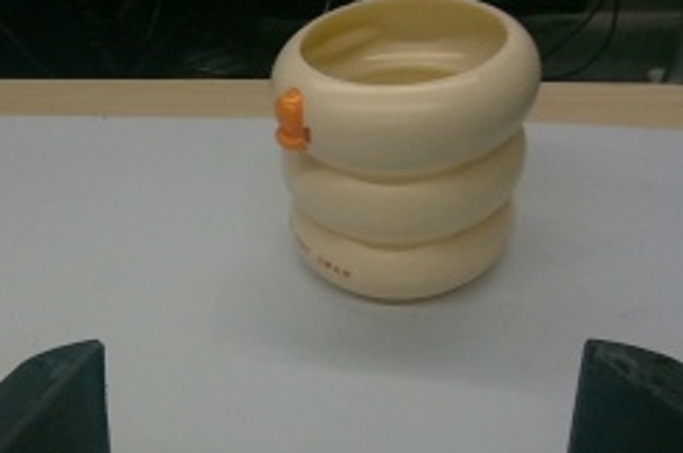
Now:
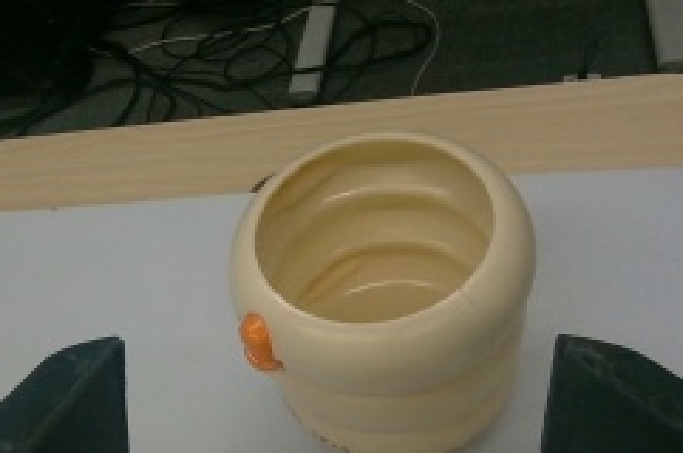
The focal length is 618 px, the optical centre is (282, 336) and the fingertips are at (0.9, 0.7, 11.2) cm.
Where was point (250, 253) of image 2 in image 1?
[294, 51]
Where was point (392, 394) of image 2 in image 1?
[403, 178]
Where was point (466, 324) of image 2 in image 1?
[474, 98]
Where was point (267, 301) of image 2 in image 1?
[305, 75]
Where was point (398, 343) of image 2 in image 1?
[414, 104]
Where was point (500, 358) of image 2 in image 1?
[500, 161]
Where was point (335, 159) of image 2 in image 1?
[375, 23]
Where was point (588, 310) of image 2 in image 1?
[579, 215]
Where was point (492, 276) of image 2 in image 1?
[501, 67]
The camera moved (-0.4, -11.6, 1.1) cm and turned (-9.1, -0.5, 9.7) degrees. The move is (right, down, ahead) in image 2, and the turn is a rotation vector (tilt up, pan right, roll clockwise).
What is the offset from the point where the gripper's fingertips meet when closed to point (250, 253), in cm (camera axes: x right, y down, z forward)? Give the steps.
Same point in image 1: (294, 51)
Lens distortion: small
Corrected for the turn = (294, 51) rotated by (9.1, 0.5, -9.7) degrees = (239, -76)
Parallax in y = -76 - 253 = -329 px
Pixels from centre = -76 - 336 = -412 px
Depth = (focal length * move down - pixels from centre * move ahead) / parallax = (618 * (-11.6) - (-412) * 1.1) / (-329) = (-7168.8 - (-453.2)) / (-329) = -6715.6 / (-329) = 20.4 cm
Right of the camera = (x - centre x) * depth / focal length = (250 - 282) * 20.4 / 618 = -1.1 cm
Down from the camera = (y - centre y) * depth / focal length = (253 - 336) * 20.4 / 618 = -2.7 cm
From the fingertips = (right, down, depth) - fingertips = (-1.1, -2.7, 20.4) - (0.9, 0.7, 11.2) = (-2.0, -3.4, 9.2) cm
Between the fingers? no
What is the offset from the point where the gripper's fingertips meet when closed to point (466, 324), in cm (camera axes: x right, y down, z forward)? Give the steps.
Same point in image 1: (474, 98)
Lens distortion: small
Corrected for the turn = (474, 98) rotated by (9.1, 0.5, -9.7) degrees = (441, -57)
Parallax in y = -57 - 324 = -381 px
Pixels from centre = -57 - 336 = -393 px
Depth = (focal length * move down - pixels from centre * move ahead) / parallax = (618 * (-11.6) - (-393) * 1.1) / (-381) = (-7168.8 - (-432.3)) / (-381) = -6736.5 / (-381) = 17.7 cm
Right of the camera = (x - centre x) * depth / focal length = (466 - 282) * 17.7 / 618 = 5.3 cm
Down from the camera = (y - centre y) * depth / focal length = (324 - 336) * 17.7 / 618 = -0.3 cm
From the fingertips = (right, down, depth) - fingertips = (5.3, -0.3, 17.7) - (0.9, 0.7, 11.2) = (4.4, -1.0, 6.5) cm
Between the fingers? no
